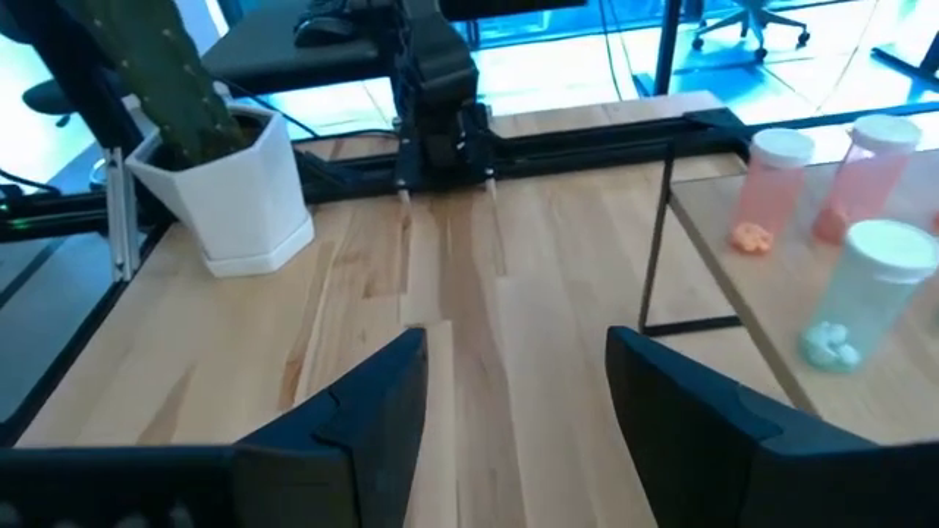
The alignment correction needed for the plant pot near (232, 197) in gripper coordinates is 24.3 cm to the left and 4.2 cm down.
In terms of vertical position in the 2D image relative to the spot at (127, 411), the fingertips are further up.
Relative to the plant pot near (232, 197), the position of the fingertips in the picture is lower.
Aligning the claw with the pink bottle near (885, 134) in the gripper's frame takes 17.3 cm to the right and 3.6 cm up.
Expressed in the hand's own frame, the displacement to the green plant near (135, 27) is 27.1 cm to the left, 9.9 cm up and 30.0 cm forward.
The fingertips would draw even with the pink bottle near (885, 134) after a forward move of 12.4 cm.
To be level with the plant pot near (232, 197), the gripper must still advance 34.2 cm.
